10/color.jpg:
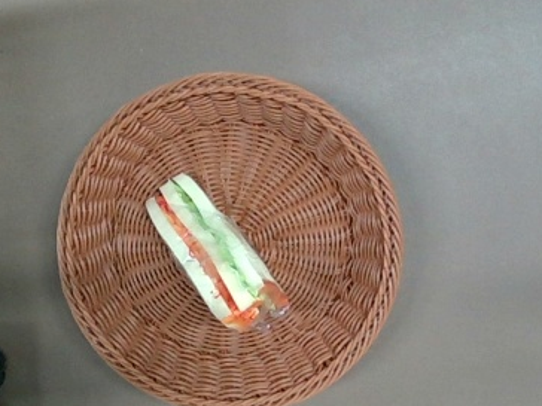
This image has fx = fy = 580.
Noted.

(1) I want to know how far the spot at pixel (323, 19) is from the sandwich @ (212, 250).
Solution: around 9.2in
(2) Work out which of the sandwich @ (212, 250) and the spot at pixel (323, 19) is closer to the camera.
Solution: the sandwich @ (212, 250)
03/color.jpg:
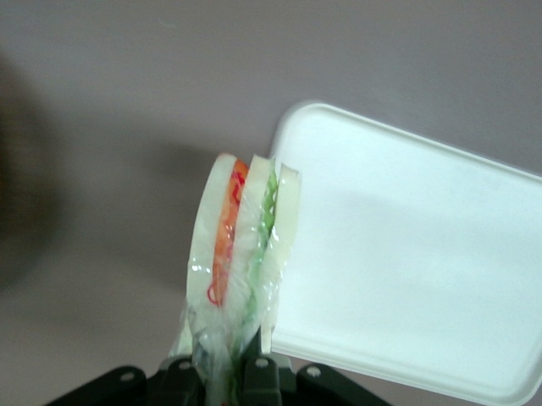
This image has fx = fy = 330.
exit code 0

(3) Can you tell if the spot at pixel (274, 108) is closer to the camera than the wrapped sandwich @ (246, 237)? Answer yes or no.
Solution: no
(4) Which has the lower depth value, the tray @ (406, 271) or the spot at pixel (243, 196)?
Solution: the spot at pixel (243, 196)
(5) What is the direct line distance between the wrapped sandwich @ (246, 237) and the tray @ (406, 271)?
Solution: around 10.6in
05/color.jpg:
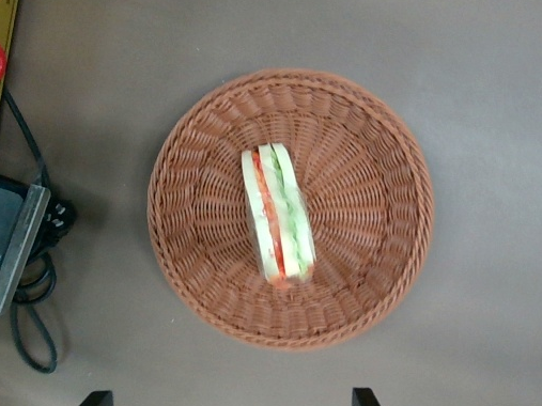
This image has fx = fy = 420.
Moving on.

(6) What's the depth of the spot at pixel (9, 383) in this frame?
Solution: around 21.0in
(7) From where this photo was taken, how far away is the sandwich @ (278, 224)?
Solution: around 15.0in
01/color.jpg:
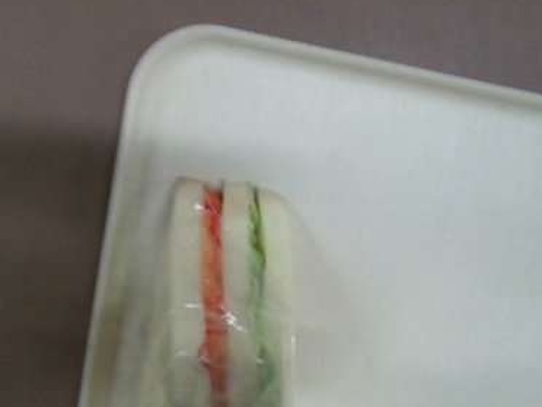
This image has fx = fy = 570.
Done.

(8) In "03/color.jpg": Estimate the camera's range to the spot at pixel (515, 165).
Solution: around 13.4in
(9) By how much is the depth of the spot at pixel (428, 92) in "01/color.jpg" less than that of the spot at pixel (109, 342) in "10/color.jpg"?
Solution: 9.1in
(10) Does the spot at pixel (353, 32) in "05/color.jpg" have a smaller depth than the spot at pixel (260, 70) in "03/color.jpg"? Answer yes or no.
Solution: no
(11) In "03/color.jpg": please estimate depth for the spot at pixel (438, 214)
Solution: around 13.7in
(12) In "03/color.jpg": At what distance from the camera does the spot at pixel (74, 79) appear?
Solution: around 12.1in
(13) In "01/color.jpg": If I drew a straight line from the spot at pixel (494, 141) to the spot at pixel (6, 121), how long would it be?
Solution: around 8.7in
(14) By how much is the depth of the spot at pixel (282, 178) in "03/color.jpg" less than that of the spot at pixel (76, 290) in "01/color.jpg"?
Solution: 3.0in
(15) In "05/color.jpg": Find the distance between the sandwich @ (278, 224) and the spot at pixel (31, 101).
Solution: around 12.6in
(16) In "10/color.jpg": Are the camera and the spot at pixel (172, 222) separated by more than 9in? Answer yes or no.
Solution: yes
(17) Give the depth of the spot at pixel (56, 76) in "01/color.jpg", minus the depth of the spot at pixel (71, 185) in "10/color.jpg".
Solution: -9.1in
